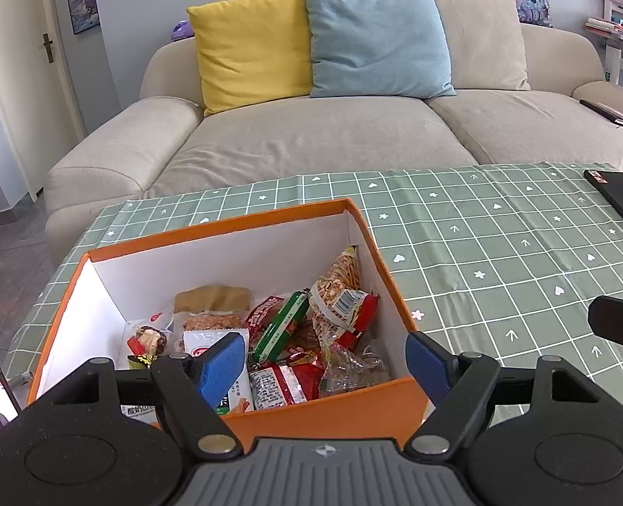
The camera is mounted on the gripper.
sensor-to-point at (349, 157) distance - 27.8 inches
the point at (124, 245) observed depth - 13.6 inches
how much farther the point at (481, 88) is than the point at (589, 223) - 22.6 inches
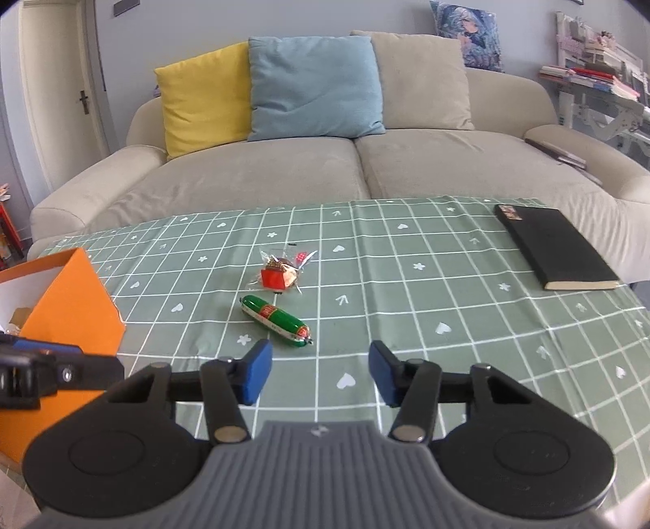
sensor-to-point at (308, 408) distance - 8.8 inches
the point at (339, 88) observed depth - 32.3 inches
